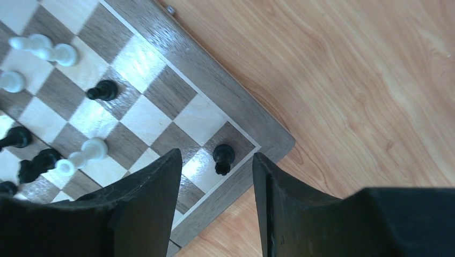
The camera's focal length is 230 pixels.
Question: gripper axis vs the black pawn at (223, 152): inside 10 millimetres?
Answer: No.

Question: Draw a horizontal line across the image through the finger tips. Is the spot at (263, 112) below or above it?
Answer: Above.

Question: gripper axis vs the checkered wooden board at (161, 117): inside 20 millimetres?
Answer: No.

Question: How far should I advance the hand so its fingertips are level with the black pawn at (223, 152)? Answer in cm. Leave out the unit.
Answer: 1.7

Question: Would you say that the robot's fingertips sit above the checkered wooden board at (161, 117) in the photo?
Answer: No.

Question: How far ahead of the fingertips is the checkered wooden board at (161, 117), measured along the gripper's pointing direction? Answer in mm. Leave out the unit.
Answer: 38

